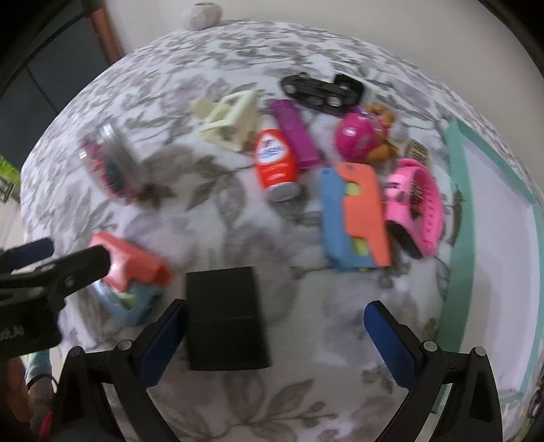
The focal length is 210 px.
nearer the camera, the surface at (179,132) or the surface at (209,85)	The surface at (179,132).
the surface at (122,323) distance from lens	11.1 cm.
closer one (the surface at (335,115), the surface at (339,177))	The surface at (339,177).
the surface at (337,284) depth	12.3 cm.
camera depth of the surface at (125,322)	9.7 cm.
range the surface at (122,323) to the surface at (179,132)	17.1 cm.
